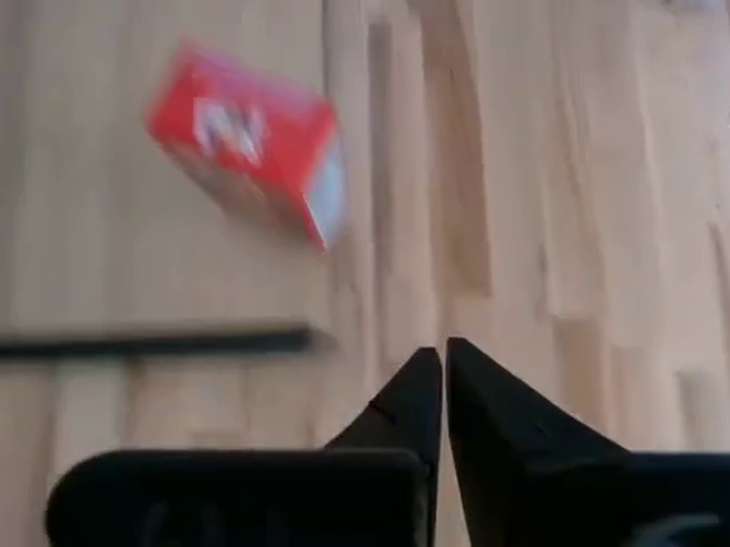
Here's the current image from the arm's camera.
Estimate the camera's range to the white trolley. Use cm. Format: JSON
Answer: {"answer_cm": null}
Measure how much further back the surface at (631, 90) is relative to the surface at (554, 421). Use cm. Format: JSON
Answer: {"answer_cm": 32.9}
Locate the box and estimate the distance from the camera (cm). Format: JSON
Answer: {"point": [244, 145], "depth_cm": 21.0}
